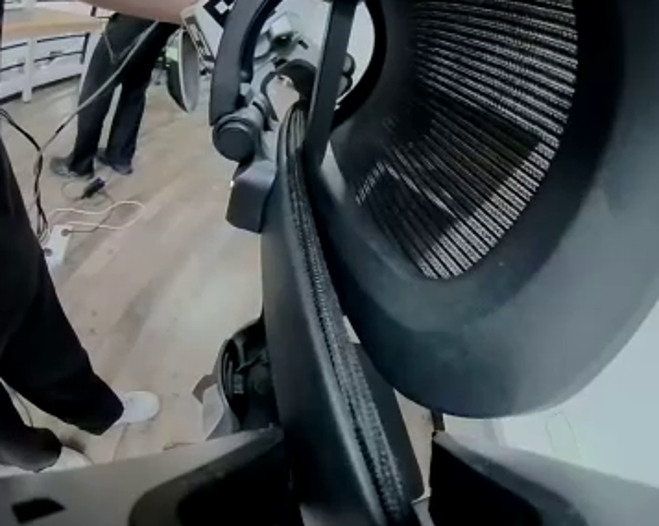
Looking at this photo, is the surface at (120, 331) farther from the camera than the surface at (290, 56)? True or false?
true
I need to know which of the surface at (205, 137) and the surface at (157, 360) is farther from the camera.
surface at (205, 137)
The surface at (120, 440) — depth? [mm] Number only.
694
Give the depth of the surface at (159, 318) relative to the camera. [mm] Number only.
1055
